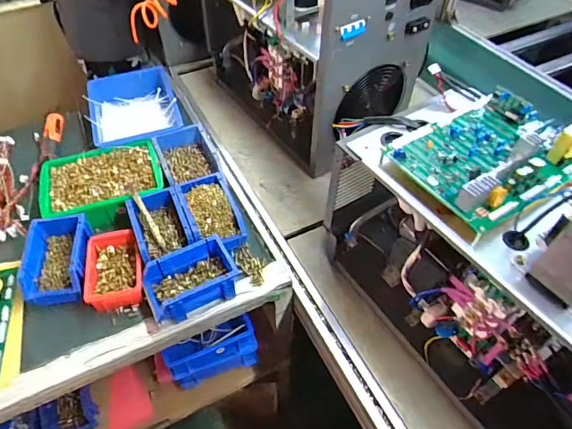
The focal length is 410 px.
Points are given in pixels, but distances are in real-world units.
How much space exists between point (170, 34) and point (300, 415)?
121.9 centimetres

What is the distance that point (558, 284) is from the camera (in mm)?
450

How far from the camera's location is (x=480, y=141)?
609 mm

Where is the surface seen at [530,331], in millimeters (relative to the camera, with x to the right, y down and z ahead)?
(313, 151, 549)

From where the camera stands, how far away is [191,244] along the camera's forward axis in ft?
2.498

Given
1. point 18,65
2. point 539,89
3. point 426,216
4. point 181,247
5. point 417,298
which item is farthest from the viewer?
point 18,65

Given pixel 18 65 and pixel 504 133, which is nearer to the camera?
pixel 504 133

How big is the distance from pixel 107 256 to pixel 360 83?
617 millimetres

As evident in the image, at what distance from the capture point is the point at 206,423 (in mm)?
1286

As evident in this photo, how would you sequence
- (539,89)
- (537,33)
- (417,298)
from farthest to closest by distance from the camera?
(537,33) > (539,89) > (417,298)

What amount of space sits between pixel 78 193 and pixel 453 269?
2.403 ft

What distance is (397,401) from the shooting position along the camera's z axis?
26.47 inches

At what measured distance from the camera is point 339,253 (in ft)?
2.777

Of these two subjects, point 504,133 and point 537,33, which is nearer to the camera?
point 504,133

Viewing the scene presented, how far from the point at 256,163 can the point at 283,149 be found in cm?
8.7

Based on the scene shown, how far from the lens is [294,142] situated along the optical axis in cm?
107.1

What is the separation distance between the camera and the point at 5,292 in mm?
732

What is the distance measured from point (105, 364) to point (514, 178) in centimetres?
67.8

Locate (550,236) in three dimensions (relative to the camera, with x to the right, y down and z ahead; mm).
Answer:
(287, 24, 465)

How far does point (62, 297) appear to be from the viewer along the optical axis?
2.350 feet

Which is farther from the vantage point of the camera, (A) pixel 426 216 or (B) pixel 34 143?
(B) pixel 34 143

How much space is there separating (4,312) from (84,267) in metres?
0.154

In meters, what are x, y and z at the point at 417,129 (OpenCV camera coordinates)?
(0.196, -0.128, 0.633)
